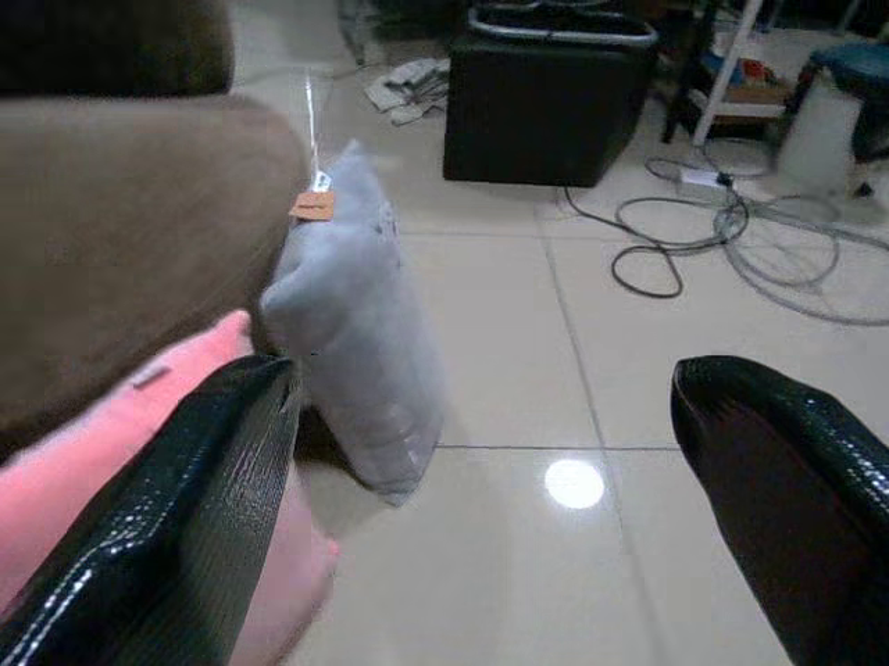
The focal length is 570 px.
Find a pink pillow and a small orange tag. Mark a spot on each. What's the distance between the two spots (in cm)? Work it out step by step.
Pink pillow: at (50, 482), depth: about 32.9 cm
Small orange tag: at (313, 207), depth: about 56.9 cm
Gap across the image: about 23.2 cm
Depth gap = 56.9 - 32.9 = 24.0 cm
Straight-line distance = sqrt(gap across the image^2 + depth gap^2) = sqrt(23.2^2 + 24.0^2) = 33.4 cm
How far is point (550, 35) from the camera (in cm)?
114.7
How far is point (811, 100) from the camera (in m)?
1.332
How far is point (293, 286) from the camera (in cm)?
49.2
